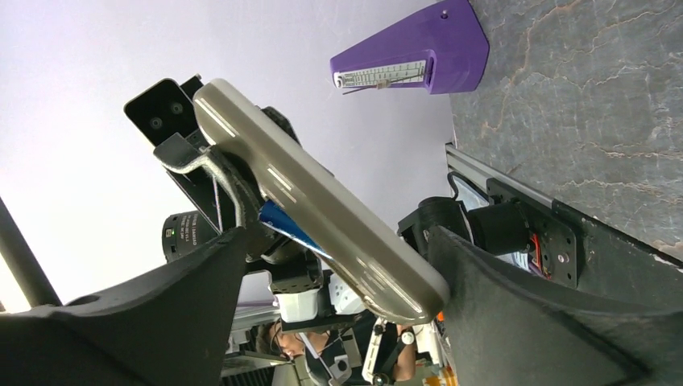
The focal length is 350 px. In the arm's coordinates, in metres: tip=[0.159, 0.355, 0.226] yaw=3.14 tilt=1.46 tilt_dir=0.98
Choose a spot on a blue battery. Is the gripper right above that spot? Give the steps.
Blue battery: at (274, 217)
Where the gripper would land: right of the picture
Offset right in the picture ≈ -0.014 m
Offset up in the picture ≈ 0.006 m
Picture right, in the arm's axes = (cos(yaw), sin(yaw)) = (cos(3.14), sin(3.14)) = (-1.000, 0.002)
Picture up, in the arm's axes = (-sin(yaw), cos(yaw)) = (-0.002, -1.000)
Move = offset right × picture right + offset up × picture up = -0.014 × (-1.000, 0.002) + 0.006 × (-0.002, -1.000) = (0.014, -0.006) m
Goal = tip + move = (0.159, 0.355) + (0.014, -0.006) = (0.173, 0.349) m
Distance to move = √(0.014² + (-0.006)²) = 0.015 m
Lined up (within 0.02 m)? 0.015 < 0.02, so yes
